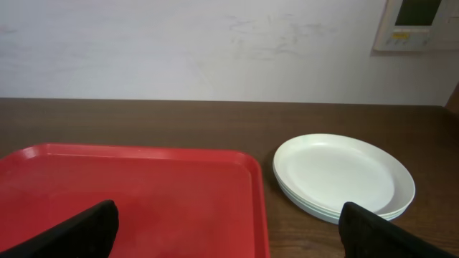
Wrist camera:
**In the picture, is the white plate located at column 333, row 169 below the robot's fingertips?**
no

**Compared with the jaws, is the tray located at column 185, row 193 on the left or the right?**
left

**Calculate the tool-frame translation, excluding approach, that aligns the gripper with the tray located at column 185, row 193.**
left 61mm; down 150mm

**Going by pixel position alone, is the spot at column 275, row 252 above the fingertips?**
no

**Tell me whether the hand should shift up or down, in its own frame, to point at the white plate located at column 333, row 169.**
down

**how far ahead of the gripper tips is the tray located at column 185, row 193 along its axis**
190mm

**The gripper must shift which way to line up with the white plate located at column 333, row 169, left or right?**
right

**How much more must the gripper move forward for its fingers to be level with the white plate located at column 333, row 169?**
243mm

